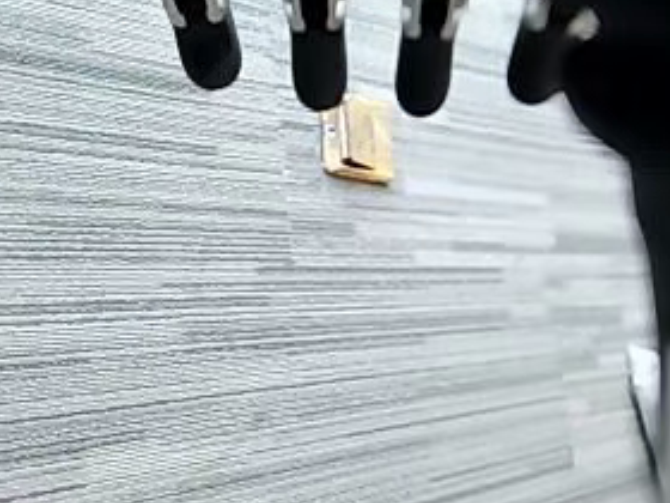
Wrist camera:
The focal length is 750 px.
3D dist point (357, 326) to point (525, 233) (inches): 13.9
depth at point (525, 233) (inches): 42.4
measured depth of point (183, 441) (inches): 28.4
camera-to-point (3, 29) distance (inches): 26.6
camera-to-point (355, 456) distance (inches): 32.7
depth at point (65, 353) (inches): 26.4
range point (3, 29) to point (489, 427) (inches): 27.6
